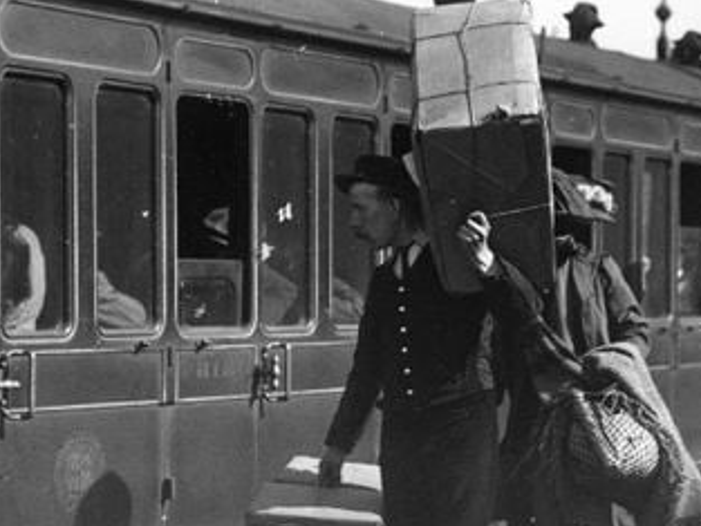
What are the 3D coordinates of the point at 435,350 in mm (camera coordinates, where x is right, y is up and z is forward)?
(287, -294, 6303)

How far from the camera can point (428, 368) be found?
6295 mm

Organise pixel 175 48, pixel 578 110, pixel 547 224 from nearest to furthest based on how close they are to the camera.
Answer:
pixel 547 224 < pixel 175 48 < pixel 578 110

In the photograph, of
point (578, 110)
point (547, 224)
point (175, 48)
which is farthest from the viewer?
point (578, 110)

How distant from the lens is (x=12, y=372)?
22.4 ft

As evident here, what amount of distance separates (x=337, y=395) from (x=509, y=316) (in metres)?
2.28

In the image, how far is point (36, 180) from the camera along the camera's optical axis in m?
7.04

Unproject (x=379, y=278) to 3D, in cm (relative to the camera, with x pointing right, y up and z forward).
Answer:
(10, -5, 648)

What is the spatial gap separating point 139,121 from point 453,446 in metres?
2.09

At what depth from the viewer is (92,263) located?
7.27 m

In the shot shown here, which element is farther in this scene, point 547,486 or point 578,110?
point 578,110

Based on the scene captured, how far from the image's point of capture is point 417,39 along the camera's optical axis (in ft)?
20.8

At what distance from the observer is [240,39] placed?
8013 mm

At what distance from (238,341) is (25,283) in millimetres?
1263

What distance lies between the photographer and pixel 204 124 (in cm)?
787

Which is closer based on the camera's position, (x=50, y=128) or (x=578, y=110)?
(x=50, y=128)

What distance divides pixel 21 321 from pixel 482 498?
186cm

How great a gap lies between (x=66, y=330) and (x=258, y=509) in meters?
1.06

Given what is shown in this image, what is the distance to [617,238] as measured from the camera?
11221mm

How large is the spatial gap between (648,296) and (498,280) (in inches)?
218

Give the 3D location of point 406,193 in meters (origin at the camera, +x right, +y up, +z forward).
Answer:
(0.19, 0.24, 6.45)

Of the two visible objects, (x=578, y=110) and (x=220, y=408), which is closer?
(x=220, y=408)

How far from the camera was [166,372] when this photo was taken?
7.58 metres
